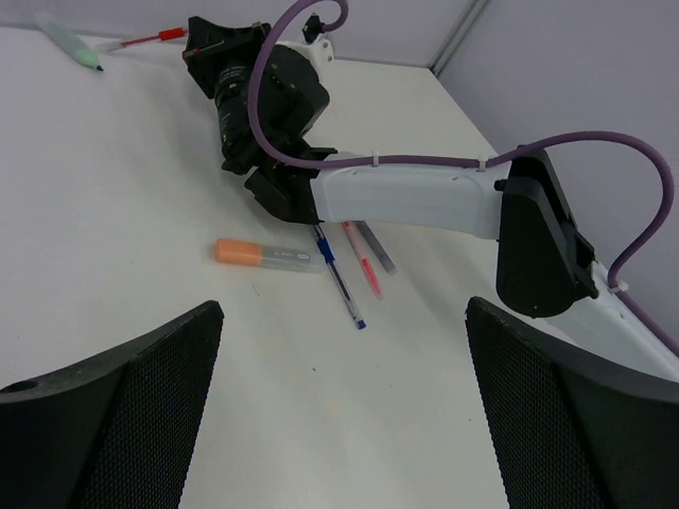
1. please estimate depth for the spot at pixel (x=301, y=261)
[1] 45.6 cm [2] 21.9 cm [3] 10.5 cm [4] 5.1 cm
[1] 45.6 cm
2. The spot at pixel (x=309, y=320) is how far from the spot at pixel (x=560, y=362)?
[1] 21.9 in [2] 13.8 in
[2] 13.8 in
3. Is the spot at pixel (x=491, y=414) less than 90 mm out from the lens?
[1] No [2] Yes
[1] No
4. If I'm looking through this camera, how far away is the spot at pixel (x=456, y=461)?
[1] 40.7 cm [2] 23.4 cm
[1] 40.7 cm
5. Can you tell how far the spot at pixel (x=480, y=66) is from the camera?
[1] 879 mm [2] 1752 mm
[1] 879 mm
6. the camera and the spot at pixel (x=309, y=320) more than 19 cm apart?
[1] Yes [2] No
[1] Yes
